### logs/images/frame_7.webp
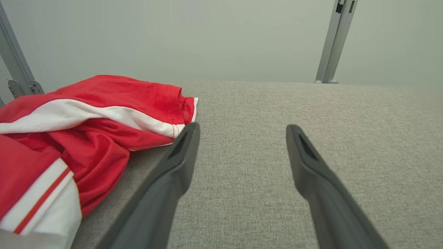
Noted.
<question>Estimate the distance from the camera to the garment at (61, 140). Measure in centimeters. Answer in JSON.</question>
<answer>{"result_cm": 18.9}</answer>
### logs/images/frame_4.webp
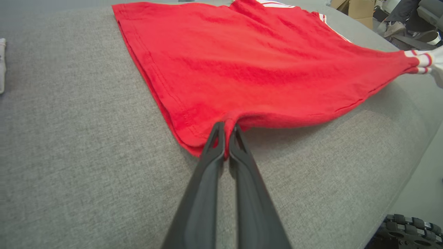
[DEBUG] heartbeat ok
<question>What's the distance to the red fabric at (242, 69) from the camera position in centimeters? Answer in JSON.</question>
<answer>{"result_cm": 20.7}</answer>
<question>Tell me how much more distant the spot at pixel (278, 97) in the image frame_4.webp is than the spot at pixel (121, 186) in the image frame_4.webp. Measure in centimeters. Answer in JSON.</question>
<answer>{"result_cm": 7.7}</answer>
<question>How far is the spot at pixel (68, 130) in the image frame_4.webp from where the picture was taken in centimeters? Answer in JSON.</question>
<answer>{"result_cm": 13.5}</answer>
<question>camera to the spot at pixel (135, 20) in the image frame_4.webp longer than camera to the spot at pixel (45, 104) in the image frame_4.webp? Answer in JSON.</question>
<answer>{"result": true}</answer>
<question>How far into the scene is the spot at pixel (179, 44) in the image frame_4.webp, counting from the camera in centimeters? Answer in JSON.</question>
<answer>{"result_cm": 22.1}</answer>
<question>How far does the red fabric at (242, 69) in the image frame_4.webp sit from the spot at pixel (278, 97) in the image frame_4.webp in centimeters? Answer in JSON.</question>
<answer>{"result_cm": 5.6}</answer>
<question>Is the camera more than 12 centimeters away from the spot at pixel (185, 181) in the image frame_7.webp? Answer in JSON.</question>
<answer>{"result": false}</answer>
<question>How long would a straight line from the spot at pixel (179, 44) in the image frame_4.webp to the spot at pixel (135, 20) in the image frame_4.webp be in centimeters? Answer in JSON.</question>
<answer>{"result_cm": 8.3}</answer>
